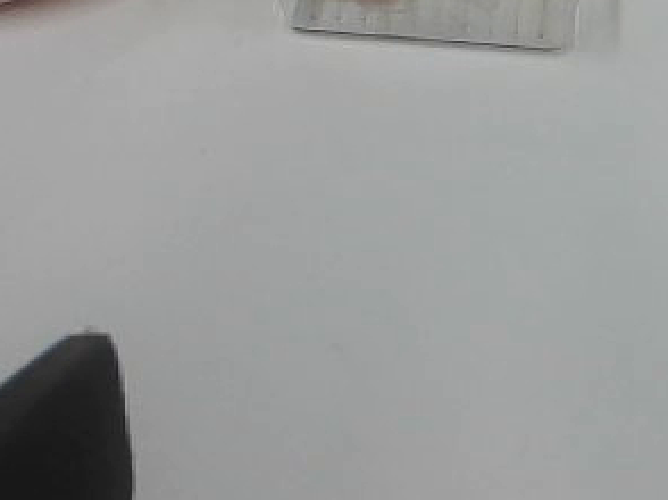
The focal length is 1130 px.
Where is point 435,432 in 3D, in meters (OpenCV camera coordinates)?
(0.033, 0.059, 0.380)

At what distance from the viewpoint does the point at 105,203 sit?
1.456 ft

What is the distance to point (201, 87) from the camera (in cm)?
47.1

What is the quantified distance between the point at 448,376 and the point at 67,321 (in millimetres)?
135

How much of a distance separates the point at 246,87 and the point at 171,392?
134 mm

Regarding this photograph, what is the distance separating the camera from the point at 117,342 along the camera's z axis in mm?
411

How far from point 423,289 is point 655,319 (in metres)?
0.082

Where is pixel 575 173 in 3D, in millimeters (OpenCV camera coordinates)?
(93, -29, 431)

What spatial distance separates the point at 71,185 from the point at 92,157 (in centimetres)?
1.4

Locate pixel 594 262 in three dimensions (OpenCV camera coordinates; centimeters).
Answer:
(9.4, 0.5, 40.8)

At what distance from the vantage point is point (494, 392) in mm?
386

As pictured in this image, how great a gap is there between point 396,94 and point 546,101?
0.201 feet

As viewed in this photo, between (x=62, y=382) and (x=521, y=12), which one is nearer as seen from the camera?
(x=62, y=382)

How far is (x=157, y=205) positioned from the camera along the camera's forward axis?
1.446 feet

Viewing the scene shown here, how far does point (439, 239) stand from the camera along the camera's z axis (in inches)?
16.54

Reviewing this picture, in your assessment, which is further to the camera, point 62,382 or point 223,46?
point 223,46

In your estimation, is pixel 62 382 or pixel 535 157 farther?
pixel 535 157

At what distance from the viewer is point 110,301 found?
0.420 m

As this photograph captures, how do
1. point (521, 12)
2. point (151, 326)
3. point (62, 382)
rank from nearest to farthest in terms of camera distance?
point (62, 382)
point (151, 326)
point (521, 12)

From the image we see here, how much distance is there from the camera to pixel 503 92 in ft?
1.496

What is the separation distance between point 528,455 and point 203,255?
13.8 cm

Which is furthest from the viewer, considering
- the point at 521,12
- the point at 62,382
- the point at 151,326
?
the point at 521,12

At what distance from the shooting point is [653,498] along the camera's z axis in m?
0.361
